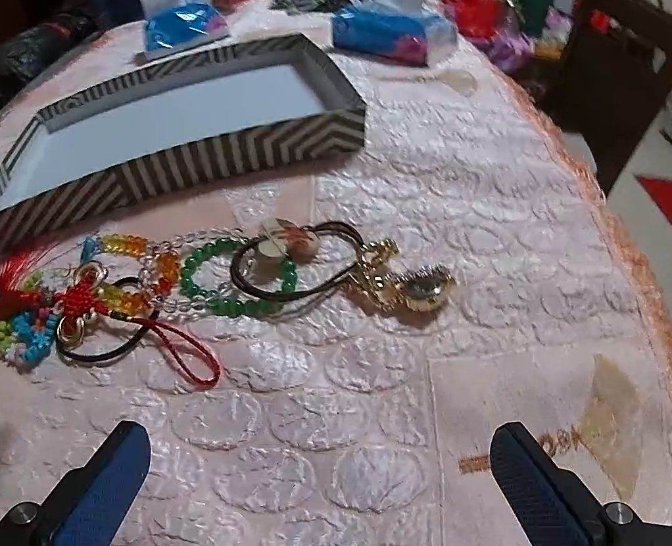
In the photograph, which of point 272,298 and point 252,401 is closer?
point 252,401

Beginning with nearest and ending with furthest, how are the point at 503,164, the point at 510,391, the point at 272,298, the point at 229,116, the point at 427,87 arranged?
the point at 510,391 → the point at 272,298 → the point at 503,164 → the point at 229,116 → the point at 427,87

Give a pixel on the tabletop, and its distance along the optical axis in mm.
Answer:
(377, 436), 161 mm

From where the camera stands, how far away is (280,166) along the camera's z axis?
0.939 ft

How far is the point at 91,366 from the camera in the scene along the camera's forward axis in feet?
0.605

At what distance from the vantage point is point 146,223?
0.255m

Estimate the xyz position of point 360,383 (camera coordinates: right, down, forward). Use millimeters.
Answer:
(11, 49, 177)

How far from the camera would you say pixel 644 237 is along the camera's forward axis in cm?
133.0

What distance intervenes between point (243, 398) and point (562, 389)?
0.152 meters

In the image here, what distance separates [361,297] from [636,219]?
5.867 ft

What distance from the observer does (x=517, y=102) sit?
36.5 centimetres

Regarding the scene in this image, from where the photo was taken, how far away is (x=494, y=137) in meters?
0.314

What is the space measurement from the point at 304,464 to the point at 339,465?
0.048ft

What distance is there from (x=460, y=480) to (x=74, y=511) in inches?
5.59

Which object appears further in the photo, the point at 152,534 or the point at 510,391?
the point at 510,391

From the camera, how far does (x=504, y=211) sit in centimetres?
25.1

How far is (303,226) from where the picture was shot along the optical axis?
24.5 centimetres

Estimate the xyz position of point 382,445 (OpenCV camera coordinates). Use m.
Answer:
(0.020, 0.071, 0.158)
